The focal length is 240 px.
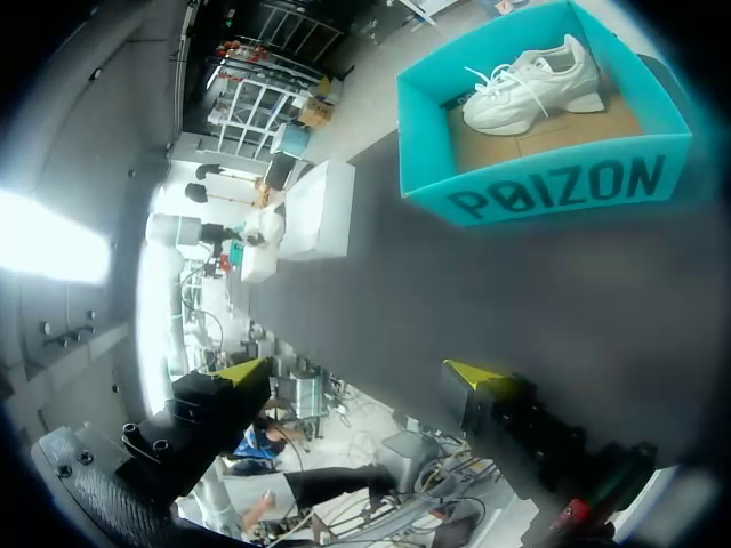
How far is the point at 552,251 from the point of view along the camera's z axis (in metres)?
0.265

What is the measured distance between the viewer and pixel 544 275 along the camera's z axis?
27.4cm

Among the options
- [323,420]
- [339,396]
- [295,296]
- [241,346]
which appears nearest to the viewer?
[295,296]

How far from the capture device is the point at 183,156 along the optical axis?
348.3 centimetres

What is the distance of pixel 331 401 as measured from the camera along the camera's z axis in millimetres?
2068

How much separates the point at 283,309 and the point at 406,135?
3.194ft

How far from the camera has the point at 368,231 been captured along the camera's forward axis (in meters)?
0.631

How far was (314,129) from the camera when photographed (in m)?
3.284

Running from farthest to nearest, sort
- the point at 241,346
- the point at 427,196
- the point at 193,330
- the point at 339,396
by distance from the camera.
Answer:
the point at 241,346 > the point at 339,396 > the point at 193,330 > the point at 427,196

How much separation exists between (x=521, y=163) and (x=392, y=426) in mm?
1716

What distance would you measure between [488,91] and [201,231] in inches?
32.88

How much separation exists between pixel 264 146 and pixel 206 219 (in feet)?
6.270

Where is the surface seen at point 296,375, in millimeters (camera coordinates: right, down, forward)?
(-600, 967, 2149)

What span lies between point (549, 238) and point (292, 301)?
955mm

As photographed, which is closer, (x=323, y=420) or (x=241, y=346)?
(x=323, y=420)

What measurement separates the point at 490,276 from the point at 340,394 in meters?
1.974

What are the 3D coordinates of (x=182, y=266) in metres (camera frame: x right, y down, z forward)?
(-0.577, -0.029, 0.638)

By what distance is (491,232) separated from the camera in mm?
353

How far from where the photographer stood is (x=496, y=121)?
11.43 inches

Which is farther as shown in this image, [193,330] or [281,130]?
[281,130]

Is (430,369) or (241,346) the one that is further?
(241,346)

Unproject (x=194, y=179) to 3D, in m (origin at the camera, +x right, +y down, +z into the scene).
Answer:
(-3.262, -1.908, 3.730)

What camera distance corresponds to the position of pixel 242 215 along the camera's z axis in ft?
14.037
